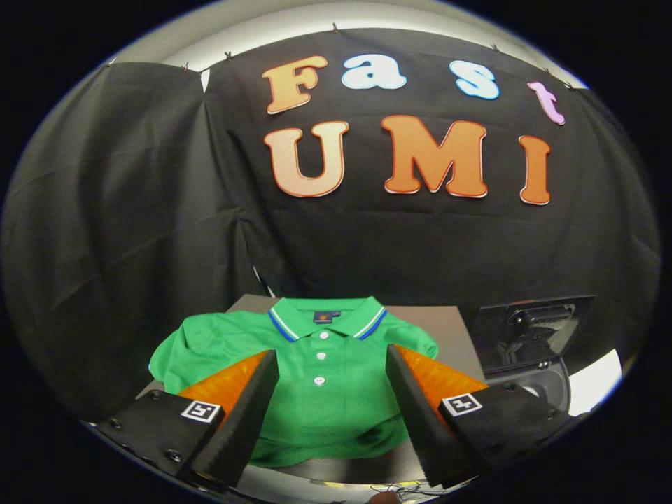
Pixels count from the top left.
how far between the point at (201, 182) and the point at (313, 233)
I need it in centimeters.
Approx. 50.1 centimeters

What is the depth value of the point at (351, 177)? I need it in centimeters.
Approx. 76.3 centimeters

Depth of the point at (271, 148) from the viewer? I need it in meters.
Approx. 0.752 meters

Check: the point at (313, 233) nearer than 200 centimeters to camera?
Yes

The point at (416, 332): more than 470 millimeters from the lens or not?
No

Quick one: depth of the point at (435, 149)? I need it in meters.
Approx. 0.656 meters

